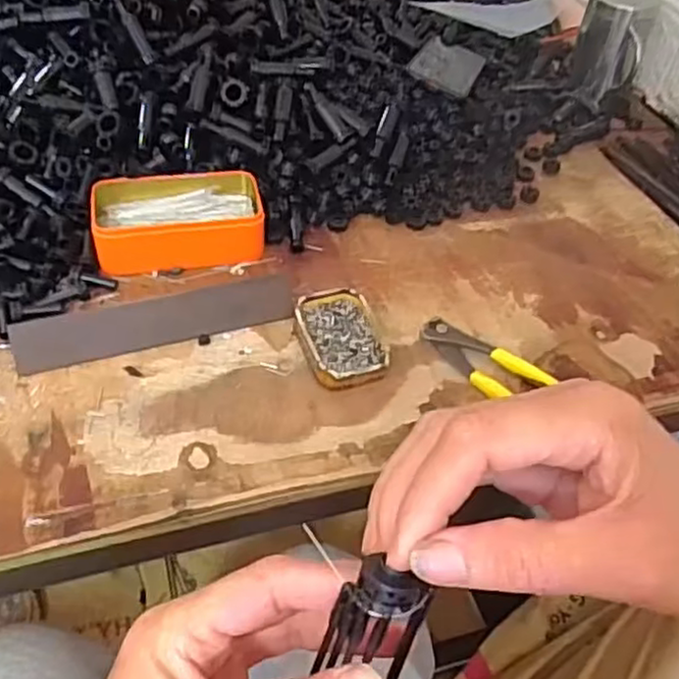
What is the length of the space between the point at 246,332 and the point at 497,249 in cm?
25.6

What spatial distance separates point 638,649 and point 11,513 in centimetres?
67.8

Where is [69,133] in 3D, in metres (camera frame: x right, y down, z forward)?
(-0.230, -0.175, 0.599)

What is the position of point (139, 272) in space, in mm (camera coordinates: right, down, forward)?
(-172, -58, 606)

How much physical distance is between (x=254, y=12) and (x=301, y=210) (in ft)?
0.737

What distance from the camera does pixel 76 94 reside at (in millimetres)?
659

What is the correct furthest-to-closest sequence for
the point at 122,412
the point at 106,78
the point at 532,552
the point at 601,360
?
the point at 106,78, the point at 601,360, the point at 122,412, the point at 532,552

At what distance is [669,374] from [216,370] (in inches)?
14.28

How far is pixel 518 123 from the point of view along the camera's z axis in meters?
0.774

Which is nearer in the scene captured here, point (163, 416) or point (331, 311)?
point (163, 416)

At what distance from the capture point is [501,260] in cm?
65.4

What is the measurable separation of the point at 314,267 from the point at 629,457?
0.445m

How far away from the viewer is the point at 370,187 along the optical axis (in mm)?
677

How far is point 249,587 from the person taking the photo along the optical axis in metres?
0.232

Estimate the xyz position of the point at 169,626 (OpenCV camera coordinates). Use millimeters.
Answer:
(-56, 94, 231)

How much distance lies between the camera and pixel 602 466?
216 millimetres

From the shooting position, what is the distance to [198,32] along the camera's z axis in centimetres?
69.0

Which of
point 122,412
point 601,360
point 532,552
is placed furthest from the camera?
point 601,360

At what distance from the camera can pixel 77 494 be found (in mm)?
467

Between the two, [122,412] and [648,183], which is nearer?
[122,412]

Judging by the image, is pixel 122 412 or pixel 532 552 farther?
pixel 122 412

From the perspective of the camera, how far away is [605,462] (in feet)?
0.706

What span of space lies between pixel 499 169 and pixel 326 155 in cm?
18.7
